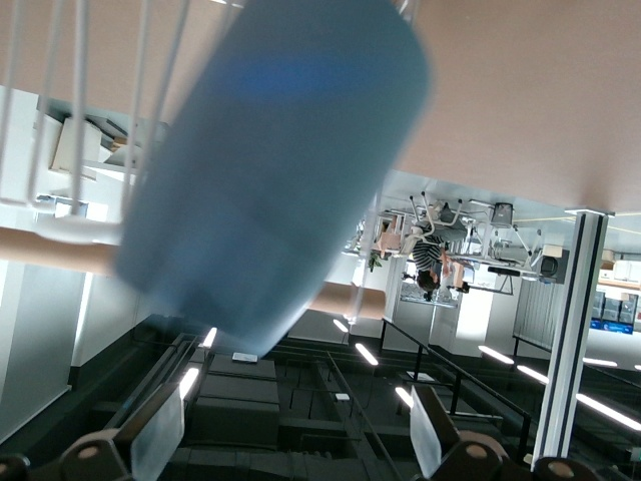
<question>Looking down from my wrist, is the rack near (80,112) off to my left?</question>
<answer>yes</answer>
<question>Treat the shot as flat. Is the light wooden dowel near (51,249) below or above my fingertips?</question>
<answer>above</answer>
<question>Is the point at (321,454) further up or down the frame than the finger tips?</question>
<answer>down</answer>
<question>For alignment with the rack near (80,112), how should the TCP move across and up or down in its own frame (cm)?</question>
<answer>left 21.9cm, then up 16.8cm</answer>
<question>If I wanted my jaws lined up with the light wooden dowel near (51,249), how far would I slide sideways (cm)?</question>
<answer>left 10.3cm</answer>
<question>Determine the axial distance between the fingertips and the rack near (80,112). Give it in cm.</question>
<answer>21.3cm</answer>
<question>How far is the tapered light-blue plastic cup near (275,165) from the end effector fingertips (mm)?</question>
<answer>105mm</answer>
